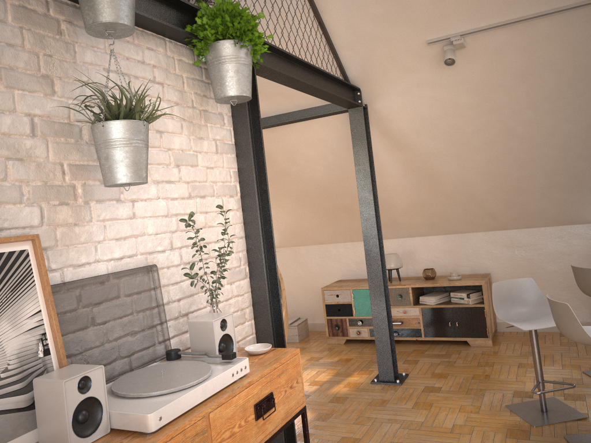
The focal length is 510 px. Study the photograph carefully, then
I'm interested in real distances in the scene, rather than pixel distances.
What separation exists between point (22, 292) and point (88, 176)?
0.48m

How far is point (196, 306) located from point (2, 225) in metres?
0.94

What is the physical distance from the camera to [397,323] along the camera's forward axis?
5.40m

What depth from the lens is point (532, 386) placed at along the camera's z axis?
12.7ft

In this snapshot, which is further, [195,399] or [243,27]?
[243,27]

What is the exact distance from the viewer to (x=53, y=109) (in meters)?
1.70

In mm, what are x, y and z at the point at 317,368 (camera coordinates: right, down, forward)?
(214, 1625, 4930)

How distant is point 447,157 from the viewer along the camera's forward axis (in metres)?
4.77

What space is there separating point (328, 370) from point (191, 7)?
143 inches

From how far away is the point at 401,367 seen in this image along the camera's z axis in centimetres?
468

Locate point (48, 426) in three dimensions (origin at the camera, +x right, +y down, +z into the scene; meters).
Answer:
(-0.65, 0.59, 1.34)

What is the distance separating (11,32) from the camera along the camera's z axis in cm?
159

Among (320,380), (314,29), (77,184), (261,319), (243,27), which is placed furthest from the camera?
(320,380)

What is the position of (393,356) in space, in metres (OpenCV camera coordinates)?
(0.85, 1.35, 4.41)

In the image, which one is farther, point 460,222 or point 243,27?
point 460,222

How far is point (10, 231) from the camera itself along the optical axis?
1520 millimetres

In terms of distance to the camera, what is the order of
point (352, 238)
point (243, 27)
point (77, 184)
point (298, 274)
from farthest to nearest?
point (298, 274) → point (352, 238) → point (243, 27) → point (77, 184)

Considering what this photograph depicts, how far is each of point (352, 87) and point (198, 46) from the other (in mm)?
2142

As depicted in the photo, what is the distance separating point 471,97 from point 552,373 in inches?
91.4

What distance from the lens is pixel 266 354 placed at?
205 centimetres

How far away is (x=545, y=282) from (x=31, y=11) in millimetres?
5223

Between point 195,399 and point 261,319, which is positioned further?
point 261,319

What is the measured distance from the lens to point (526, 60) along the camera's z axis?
12.5 ft
